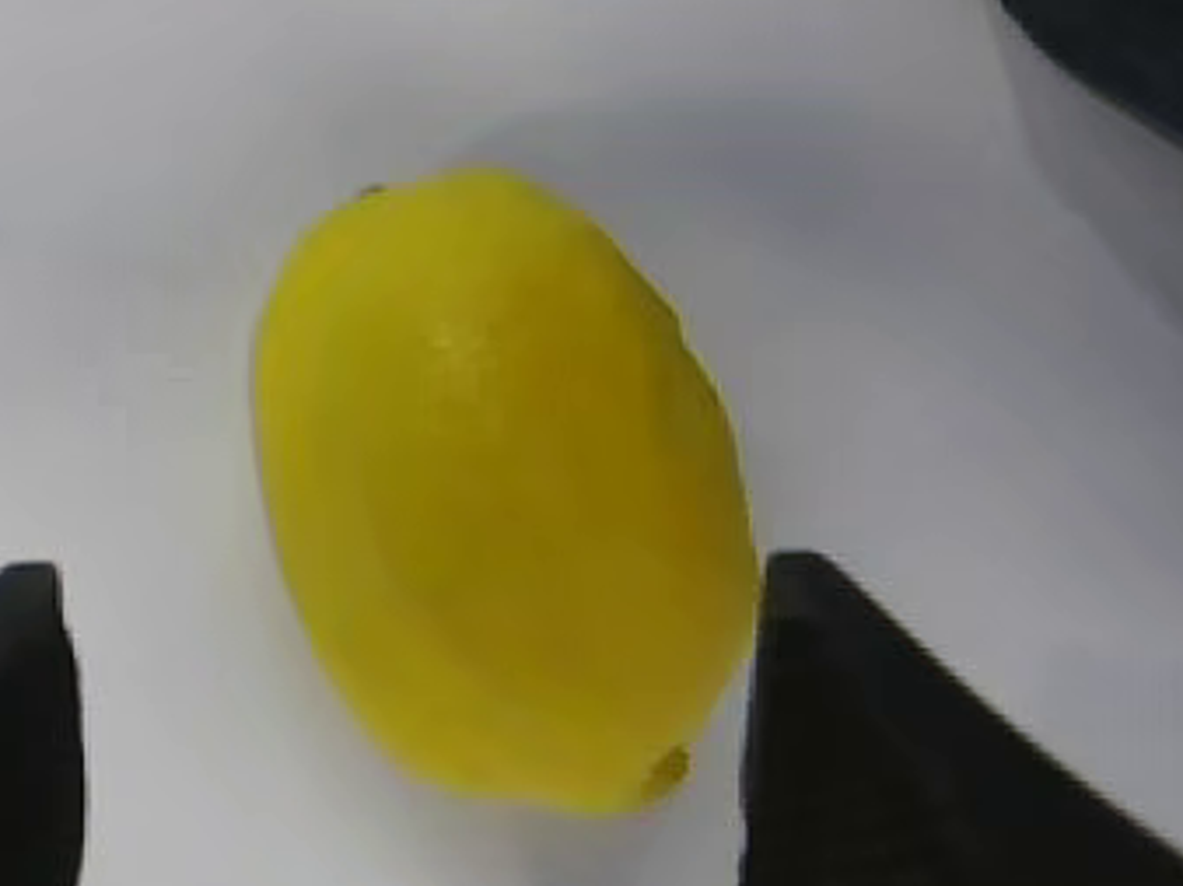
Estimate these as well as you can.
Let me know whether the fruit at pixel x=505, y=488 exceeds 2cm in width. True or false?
True.
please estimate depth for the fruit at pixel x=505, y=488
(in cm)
~16.8cm.
